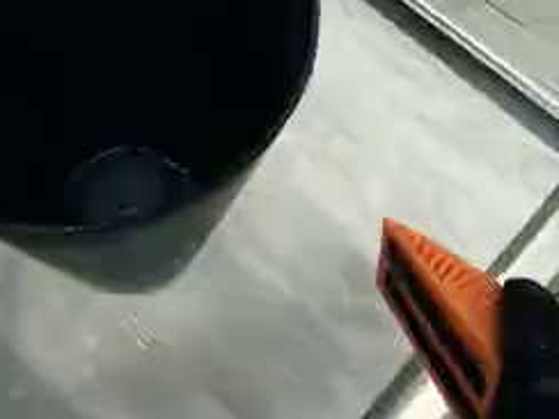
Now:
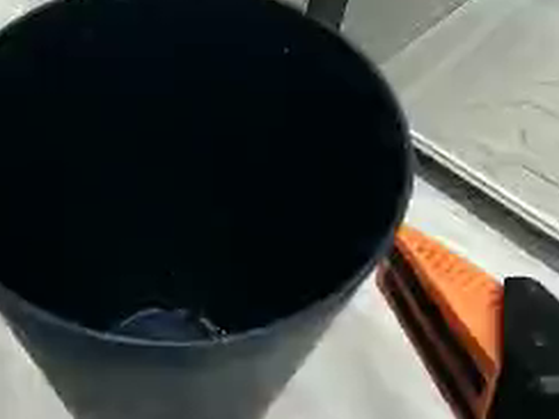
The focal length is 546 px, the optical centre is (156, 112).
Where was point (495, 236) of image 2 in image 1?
[449, 74]
